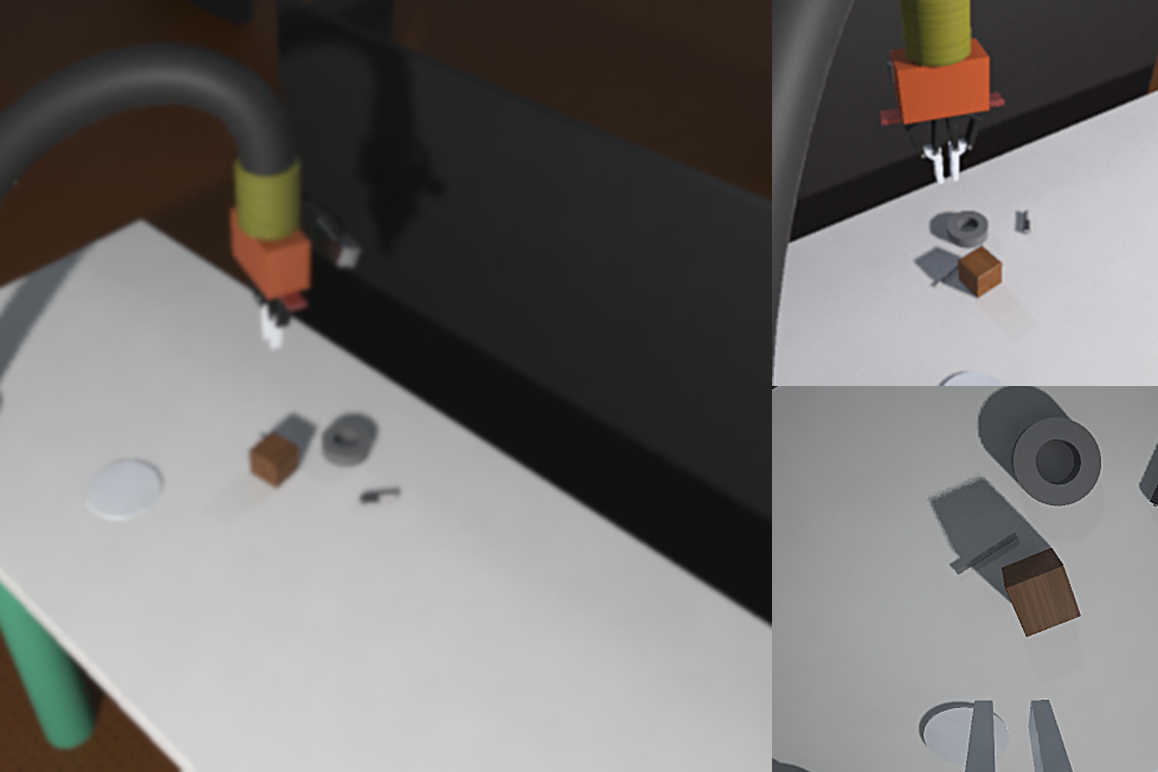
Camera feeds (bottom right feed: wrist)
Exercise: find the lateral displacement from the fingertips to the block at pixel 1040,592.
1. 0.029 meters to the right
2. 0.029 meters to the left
1
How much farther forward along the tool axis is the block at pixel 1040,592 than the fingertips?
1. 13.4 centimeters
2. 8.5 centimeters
1
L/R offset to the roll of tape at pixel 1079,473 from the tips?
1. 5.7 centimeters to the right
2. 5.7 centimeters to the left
1
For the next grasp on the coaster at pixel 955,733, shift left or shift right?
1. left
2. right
1
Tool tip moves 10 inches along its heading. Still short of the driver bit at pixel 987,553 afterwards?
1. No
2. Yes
1
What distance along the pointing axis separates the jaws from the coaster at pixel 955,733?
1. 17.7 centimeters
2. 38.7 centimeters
1
